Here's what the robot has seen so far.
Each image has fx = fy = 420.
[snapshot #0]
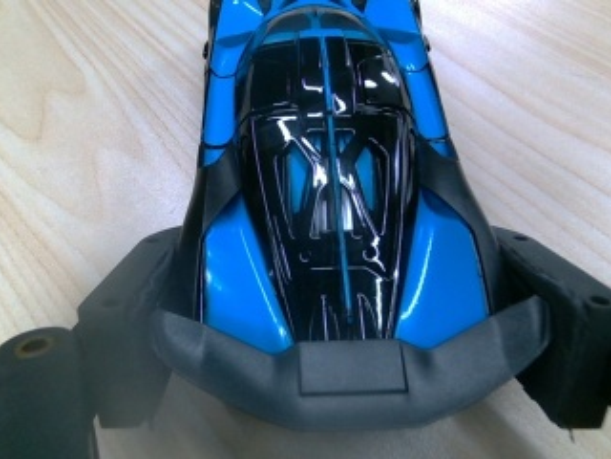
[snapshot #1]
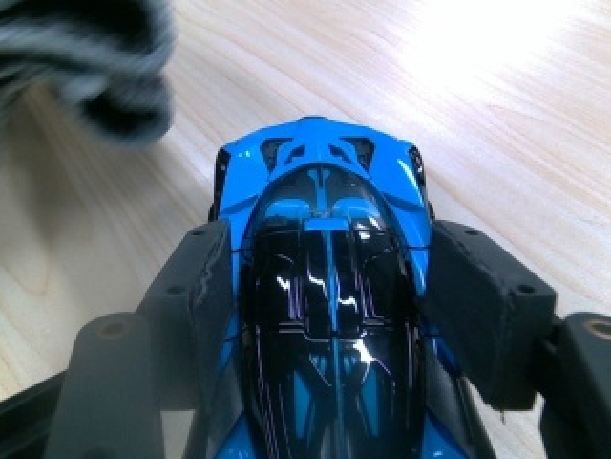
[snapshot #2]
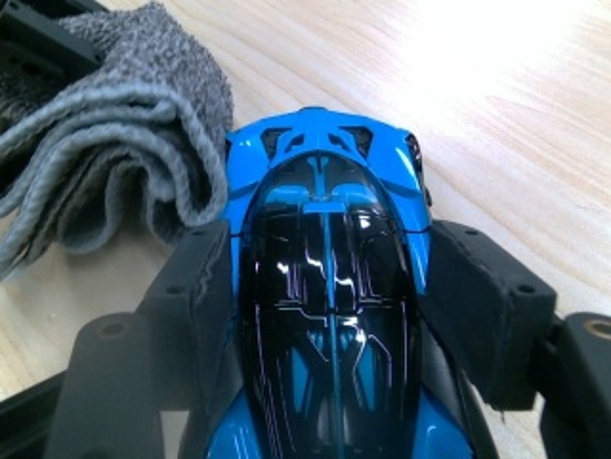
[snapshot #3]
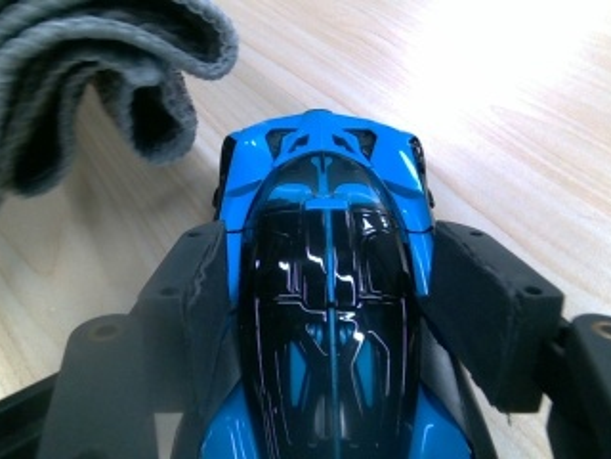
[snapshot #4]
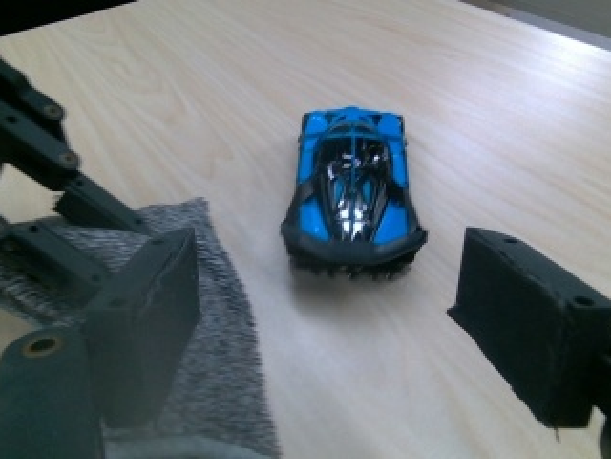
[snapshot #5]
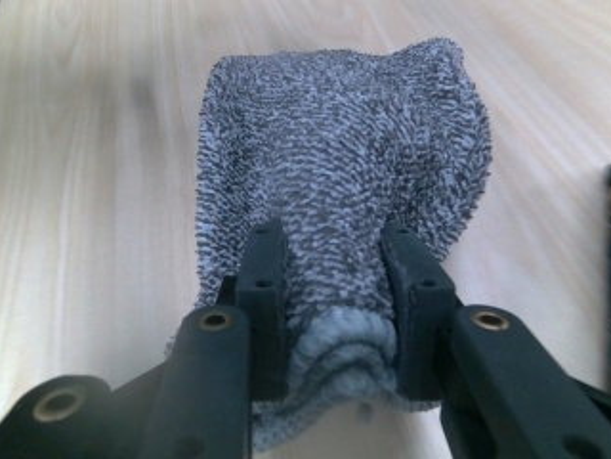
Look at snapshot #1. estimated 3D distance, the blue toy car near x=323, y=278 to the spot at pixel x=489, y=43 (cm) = 18
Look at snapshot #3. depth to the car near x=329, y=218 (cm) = 9
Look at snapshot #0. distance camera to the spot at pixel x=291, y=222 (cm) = 7
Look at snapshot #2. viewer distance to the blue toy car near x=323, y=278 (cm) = 10
